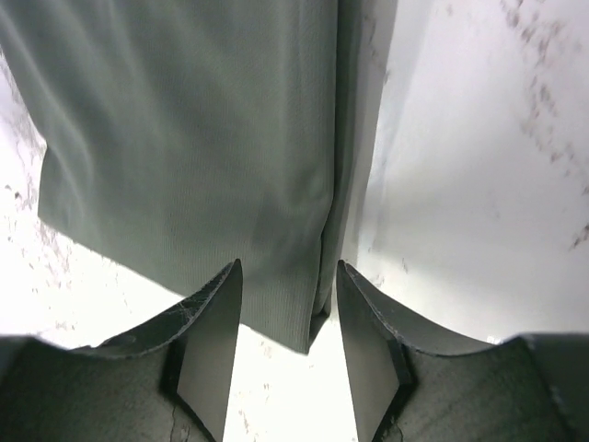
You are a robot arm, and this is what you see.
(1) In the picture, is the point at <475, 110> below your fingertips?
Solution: No.
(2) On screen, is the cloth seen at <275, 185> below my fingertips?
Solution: No.
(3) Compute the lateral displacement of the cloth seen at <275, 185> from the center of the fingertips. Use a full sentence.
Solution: Centering the tool tip on the cloth seen at <275, 185> calls for a sideways translation of 0.6 centimetres left.
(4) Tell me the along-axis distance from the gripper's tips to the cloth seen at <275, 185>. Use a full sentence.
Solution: Moving straight along its axis, the tool tip reaches the level of the cloth seen at <275, 185> after 3.8 centimetres.
